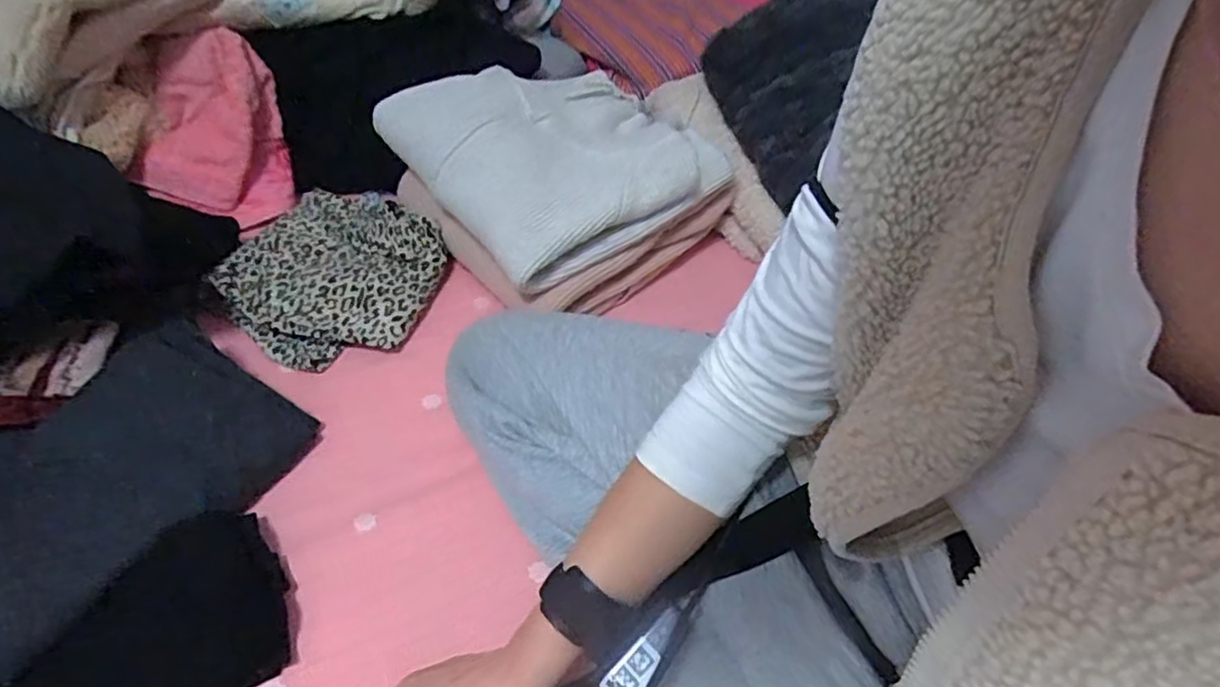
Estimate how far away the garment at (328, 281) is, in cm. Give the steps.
Edge pixels: (266, 356), (424, 216)
Physical span ≈ 23.3 cm
Span in the image = √((424 − 266)² + (356 − 216)²) = 211 px
Focal length ≈ 670 px
Distance = focal length × physical span / span in the image = 670 × 23.3 / 211 = 74.0 cm
